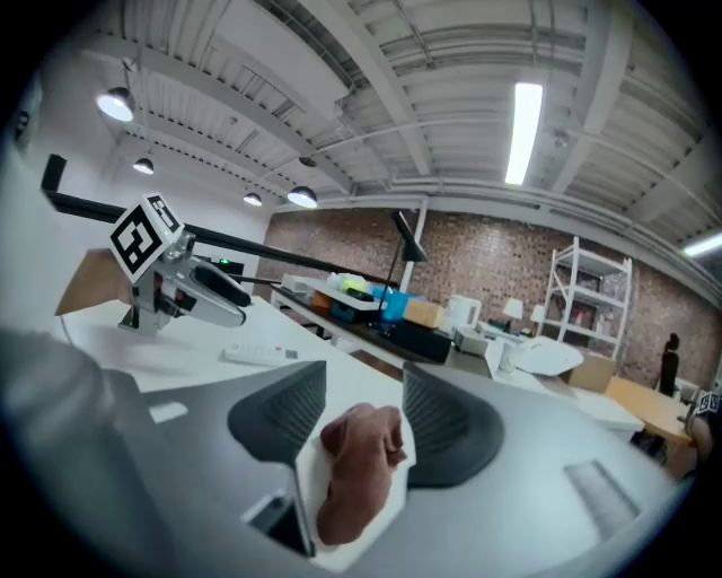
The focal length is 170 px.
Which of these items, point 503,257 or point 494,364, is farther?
point 503,257

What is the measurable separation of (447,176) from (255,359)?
3.397 meters

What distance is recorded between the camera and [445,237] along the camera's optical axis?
8.373ft

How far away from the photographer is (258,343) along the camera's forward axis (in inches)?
12.41

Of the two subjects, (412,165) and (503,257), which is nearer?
(503,257)

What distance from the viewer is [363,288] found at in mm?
828

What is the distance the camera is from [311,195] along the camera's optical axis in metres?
2.596

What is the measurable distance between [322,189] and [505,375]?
5044 millimetres

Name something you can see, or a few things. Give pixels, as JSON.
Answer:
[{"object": "cloth", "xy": [358, 456]}]

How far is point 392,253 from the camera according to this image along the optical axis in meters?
3.045

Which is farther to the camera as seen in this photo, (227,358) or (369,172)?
(369,172)

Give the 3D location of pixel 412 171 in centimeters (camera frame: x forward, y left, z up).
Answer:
(264.5, -88.6, 197.2)

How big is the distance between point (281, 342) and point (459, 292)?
2.582 meters

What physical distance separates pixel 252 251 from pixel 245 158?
13.453 feet

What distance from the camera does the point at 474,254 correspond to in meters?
2.283

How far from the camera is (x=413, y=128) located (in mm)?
1567

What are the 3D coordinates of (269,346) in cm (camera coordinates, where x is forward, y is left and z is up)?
(32.1, 19.7, -13.5)

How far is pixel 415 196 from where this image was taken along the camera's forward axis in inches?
107.72
